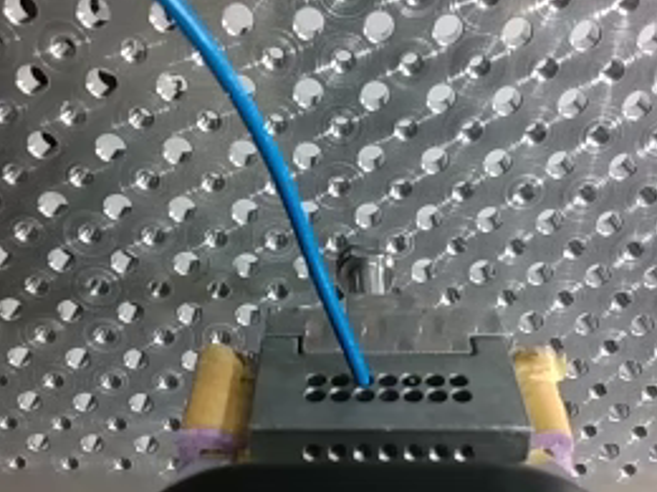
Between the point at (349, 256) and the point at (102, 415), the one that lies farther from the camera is the point at (102, 415).
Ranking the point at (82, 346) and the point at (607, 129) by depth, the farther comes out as the point at (82, 346).
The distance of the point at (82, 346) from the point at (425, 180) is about 13.5 cm.
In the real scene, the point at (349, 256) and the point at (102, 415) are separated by 11.6 cm, point to point.
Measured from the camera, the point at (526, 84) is 22.7 cm away.
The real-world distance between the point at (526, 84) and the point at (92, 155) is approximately 13.4 cm.
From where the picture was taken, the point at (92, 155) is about 23.9 cm away.
